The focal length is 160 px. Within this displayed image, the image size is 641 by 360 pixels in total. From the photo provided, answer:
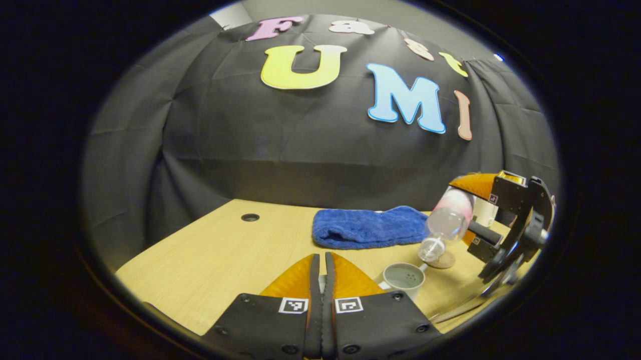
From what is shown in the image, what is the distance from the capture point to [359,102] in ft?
1.693

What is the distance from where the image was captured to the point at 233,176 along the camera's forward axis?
565mm

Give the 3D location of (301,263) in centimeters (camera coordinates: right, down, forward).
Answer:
(-1.5, 7.3, 11.4)

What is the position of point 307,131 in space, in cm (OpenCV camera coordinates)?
(-4.6, -21.2, 53.6)

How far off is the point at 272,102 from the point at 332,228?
52.8cm

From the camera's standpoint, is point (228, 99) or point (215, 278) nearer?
point (215, 278)

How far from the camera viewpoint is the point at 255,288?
18.9cm

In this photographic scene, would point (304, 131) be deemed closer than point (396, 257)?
No

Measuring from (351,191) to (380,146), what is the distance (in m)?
0.224

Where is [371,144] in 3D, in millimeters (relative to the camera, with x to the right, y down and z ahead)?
(187, -166, 549)

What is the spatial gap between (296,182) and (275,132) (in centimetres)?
22.0

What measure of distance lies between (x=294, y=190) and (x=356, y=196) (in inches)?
9.30

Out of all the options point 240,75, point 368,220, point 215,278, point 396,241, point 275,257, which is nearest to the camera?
point 215,278

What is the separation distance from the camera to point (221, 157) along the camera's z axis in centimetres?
53.8

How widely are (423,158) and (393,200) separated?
0.239 meters

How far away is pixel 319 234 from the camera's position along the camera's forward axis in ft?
1.157

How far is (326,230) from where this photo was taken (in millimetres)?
358

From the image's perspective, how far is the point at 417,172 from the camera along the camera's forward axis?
572 millimetres

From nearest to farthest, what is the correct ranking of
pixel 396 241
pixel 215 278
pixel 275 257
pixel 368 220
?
1. pixel 215 278
2. pixel 275 257
3. pixel 396 241
4. pixel 368 220

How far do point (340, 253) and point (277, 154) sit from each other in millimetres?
423

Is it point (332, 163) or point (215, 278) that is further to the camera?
point (332, 163)

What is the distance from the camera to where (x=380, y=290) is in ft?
0.229

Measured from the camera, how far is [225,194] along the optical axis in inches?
23.25
